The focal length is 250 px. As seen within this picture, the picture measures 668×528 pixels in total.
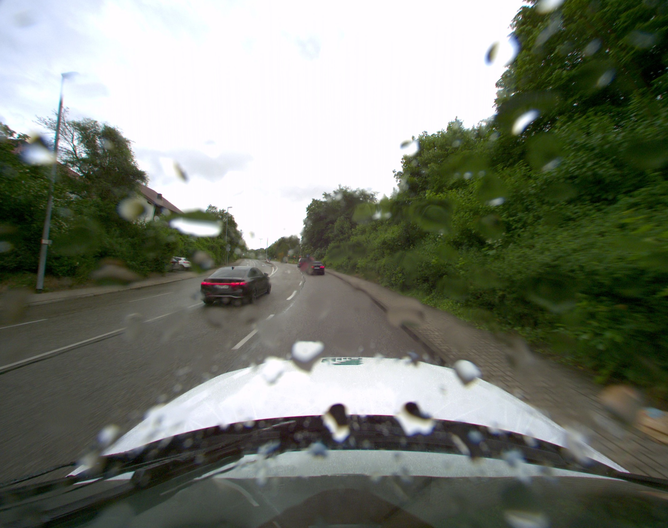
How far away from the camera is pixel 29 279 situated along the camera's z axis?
437 inches

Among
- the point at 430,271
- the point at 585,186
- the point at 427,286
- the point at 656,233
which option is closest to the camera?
the point at 656,233

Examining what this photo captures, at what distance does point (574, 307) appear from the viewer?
3.34 m

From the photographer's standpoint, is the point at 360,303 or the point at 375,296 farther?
the point at 375,296

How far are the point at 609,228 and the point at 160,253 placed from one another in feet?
81.1

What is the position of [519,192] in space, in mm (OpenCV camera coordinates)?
(4502, -1722, 6238)

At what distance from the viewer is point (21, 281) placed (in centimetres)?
1090

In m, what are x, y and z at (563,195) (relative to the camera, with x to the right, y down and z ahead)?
(4.76, -1.40, 5.29)

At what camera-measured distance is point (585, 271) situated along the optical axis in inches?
131

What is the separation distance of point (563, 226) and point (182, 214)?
52314mm

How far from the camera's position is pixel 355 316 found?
722cm

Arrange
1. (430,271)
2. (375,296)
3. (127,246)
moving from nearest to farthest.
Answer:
(430,271) → (375,296) → (127,246)

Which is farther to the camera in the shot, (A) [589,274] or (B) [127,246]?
(B) [127,246]

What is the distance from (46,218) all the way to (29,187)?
4.41 ft

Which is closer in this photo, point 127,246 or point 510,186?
point 510,186

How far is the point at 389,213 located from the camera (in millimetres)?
27242

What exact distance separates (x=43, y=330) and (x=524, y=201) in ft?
40.1

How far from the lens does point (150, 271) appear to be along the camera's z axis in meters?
19.9

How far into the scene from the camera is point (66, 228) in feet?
41.5

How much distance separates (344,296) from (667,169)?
367 inches

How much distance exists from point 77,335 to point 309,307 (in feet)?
18.6

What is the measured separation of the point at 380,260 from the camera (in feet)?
55.8

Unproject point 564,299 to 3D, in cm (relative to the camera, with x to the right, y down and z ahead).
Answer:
(318, 51, 352)
